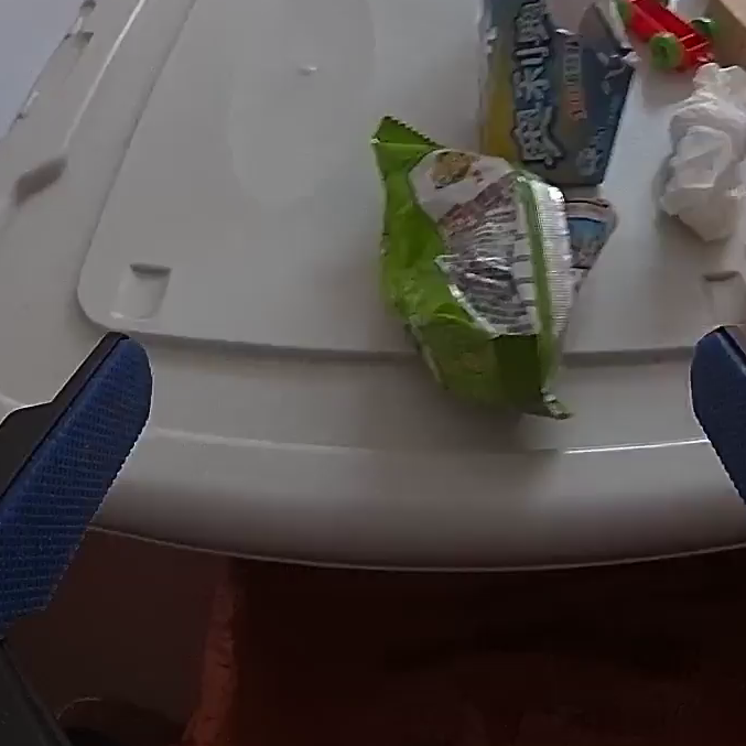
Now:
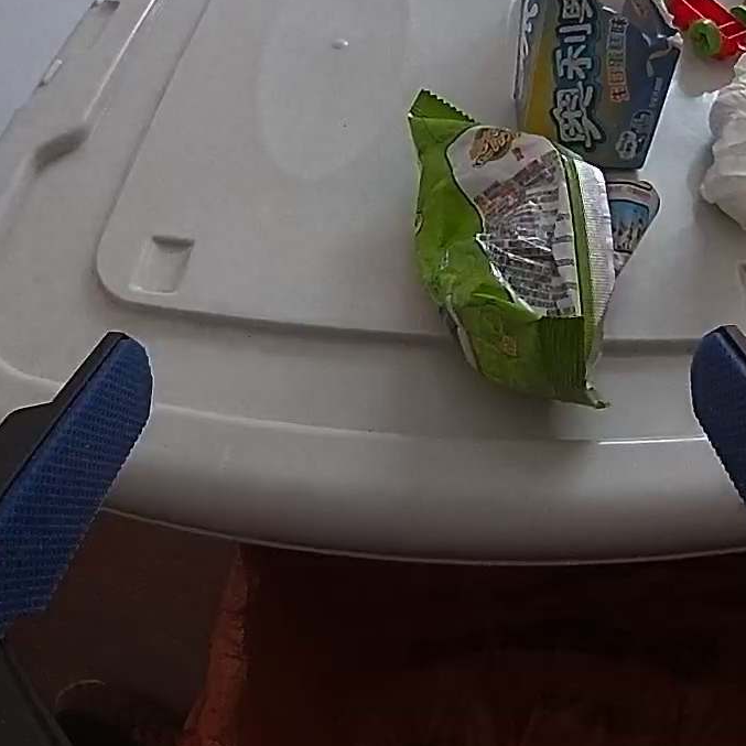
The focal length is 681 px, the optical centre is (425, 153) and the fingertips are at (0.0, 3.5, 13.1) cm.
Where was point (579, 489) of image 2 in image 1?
[547, 497]
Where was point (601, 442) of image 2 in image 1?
[567, 451]
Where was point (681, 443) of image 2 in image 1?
[649, 450]
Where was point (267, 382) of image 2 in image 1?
[243, 402]
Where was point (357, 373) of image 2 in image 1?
[328, 391]
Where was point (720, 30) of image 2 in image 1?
[680, 43]
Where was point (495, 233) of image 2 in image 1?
[456, 255]
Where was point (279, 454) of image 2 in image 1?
[256, 471]
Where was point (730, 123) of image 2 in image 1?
[687, 138]
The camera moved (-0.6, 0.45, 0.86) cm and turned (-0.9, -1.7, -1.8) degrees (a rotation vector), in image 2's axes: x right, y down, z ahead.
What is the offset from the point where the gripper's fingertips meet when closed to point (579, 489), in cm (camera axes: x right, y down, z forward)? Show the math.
Same point in image 1: (547, 497)
Lens distortion: too large to triangulate
Estimated depth ≈ 17.5 cm
Right of the camera ≈ 4.4 cm
Down from the camera ≈ 9.7 cm
Offset = (right, down, depth) - fingertips = (4.4, 9.7, 17.5) - (0.0, 3.5, 13.1) = (4.4, 6.2, 4.4) cm
Between the fingers? no
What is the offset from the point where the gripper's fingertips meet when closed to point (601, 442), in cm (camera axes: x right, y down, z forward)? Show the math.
Same point in image 1: (567, 451)
Lens distortion: too large to triangulate
Estimated depth ≈ 18.6 cm
Right of the camera ≈ 5.3 cm
Down from the camera ≈ 8.7 cm
Offset = (right, down, depth) - fingertips = (5.3, 8.7, 18.6) - (0.0, 3.5, 13.1) = (5.3, 5.2, 5.5) cm
Between the fingers? no
